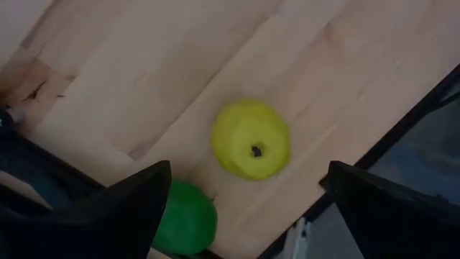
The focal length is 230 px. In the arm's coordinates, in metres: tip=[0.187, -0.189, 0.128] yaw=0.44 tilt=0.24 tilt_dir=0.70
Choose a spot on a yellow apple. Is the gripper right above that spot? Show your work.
Yellow apple: at (251, 139)
Where the gripper would land: (215, 119)
Offset right in the image ~ 0.024 m
Offset up in the image ~ -0.010 m
Image right, in the arm's axes = (cos(yaw), sin(yaw)) = (cos(0.44), sin(0.44)) = (0.905, 0.426)
Image up, in the arm's axes = (-sin(yaw), cos(yaw)) = (-0.426, 0.905)
Move = offset right * image right + offset up * image up = 0.024 * (0.905, 0.426) + (-0.010) * (-0.426, 0.905) = (0.026, 0.001) m
New position = tip + move = (0.187, -0.189) + (0.026, 0.001) = (0.213, -0.188) m
Distance to move = sqrt(0.026**2 + 0.001**2) = 0.026 m
Lined up (within 0.02 m)? 0.026 >= 0.02, so no
